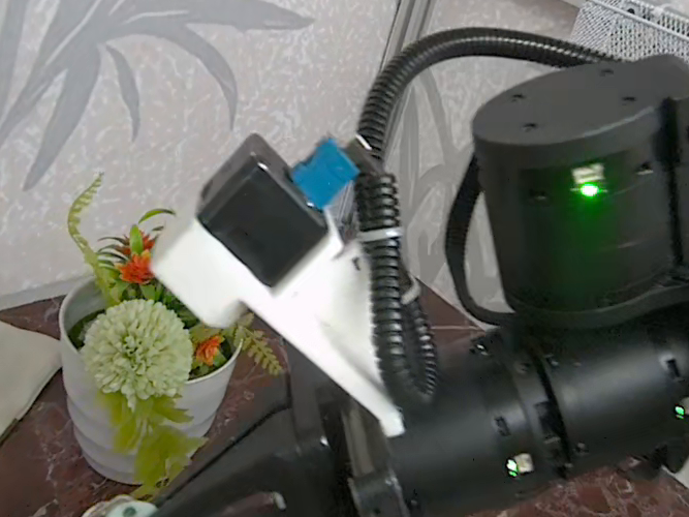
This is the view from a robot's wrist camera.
* **camera-nearest of the surface at <240, 173> and the surface at <22, 296>:** The surface at <240, 173>
* **camera-nearest of the surface at <42, 202> and the surface at <256, 119>:** The surface at <42, 202>
* **camera-nearest of the surface at <593, 208> and the surface at <125, 143>:** The surface at <593, 208>
* **the surface at <617, 389> distance to camera:** 224 mm
* **the surface at <593, 208> → the surface at <240, 173> length:** 100 mm
